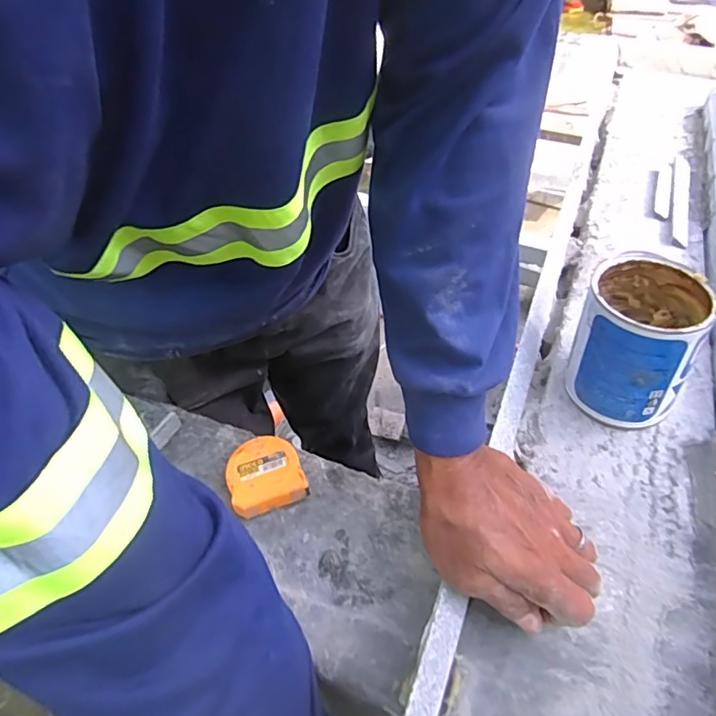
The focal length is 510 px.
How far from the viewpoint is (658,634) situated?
0.350 meters

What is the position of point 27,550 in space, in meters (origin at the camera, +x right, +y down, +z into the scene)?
(-0.114, 0.067, 0.199)

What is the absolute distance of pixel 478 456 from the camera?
0.350 meters

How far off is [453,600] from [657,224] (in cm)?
59.2

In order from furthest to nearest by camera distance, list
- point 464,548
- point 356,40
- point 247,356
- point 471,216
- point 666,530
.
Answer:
point 247,356, point 666,530, point 464,548, point 471,216, point 356,40

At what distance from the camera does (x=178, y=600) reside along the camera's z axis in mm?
251

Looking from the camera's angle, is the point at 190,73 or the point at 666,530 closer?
the point at 190,73

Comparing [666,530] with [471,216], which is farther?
[666,530]

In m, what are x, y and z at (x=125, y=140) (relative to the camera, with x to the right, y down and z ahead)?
(-0.096, -0.092, 0.221)

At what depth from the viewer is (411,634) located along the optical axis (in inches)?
14.47

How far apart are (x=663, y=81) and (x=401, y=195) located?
110.6 cm

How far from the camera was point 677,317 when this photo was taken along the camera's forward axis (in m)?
0.445

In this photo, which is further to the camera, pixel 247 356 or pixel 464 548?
pixel 247 356

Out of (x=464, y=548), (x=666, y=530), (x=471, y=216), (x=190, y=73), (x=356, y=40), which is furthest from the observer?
(x=666, y=530)

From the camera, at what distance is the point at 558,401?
487 mm

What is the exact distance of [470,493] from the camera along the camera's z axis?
0.337 m

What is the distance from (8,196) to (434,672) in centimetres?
31.9

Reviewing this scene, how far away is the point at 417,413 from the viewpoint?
1.082ft

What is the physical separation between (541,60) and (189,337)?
351mm

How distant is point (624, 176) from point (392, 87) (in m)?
0.649

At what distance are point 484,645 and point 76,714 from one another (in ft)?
0.782

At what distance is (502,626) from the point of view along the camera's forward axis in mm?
366

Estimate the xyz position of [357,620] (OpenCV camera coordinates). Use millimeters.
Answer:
(2, 183, 378)
